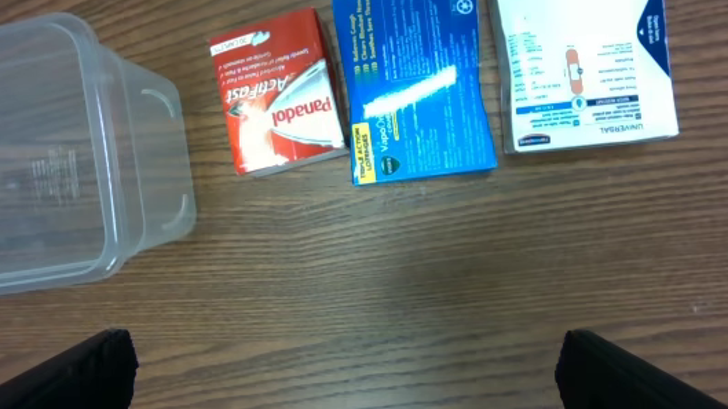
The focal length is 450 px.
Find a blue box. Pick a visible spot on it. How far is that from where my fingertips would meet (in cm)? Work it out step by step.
Where the fingertips would meet: at (339, 356), depth ≈ 9.5 cm
Blue box: at (409, 80), depth ≈ 25.1 cm
Forward = object depth − fingertip depth = 25.1 − 9.5 = 15.6 cm
Right of the fingertips ≈ 3.9 cm
Down from the fingertips ≈ -9.7 cm
Distance = √(forward² + right² + down²) = √(15.6² + 3.9² + (-9.7)²) = 18.8 cm
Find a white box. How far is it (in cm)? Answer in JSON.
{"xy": [581, 47], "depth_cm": 22.8}
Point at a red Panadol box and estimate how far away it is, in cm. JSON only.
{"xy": [281, 109], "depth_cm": 26.8}
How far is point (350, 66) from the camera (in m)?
0.257
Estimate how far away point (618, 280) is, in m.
0.262
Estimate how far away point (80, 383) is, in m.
0.077
